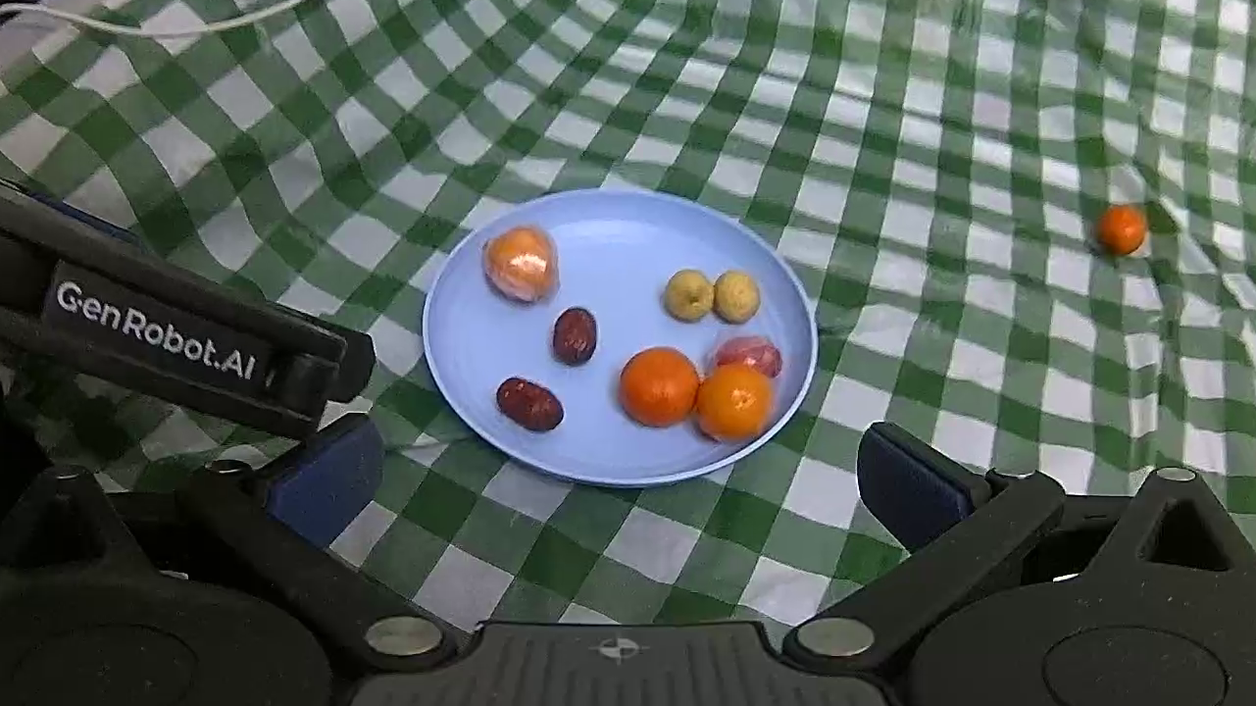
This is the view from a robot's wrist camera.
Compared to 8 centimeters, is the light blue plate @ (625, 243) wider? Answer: Yes.
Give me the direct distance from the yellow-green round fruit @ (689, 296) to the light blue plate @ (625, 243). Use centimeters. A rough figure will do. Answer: 6 centimeters.
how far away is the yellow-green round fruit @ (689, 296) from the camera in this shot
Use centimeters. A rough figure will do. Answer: 38 centimeters.
